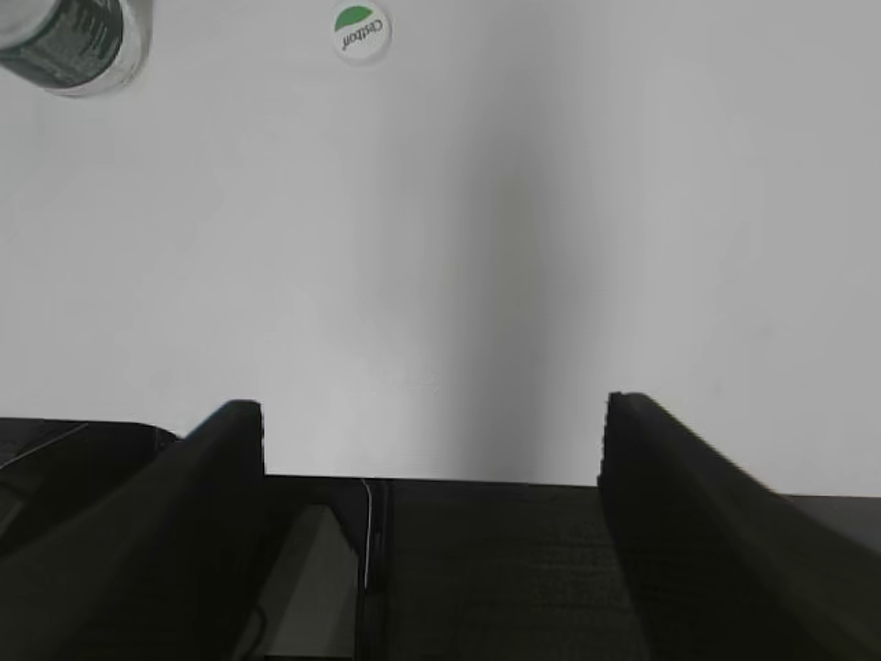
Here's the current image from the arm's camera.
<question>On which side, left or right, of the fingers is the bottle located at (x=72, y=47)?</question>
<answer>left</answer>
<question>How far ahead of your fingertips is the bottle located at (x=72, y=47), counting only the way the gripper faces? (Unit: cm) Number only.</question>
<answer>19.9</answer>
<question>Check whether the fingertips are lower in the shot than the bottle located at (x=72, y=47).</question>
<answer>yes</answer>
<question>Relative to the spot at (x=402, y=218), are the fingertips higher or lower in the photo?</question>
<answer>lower</answer>
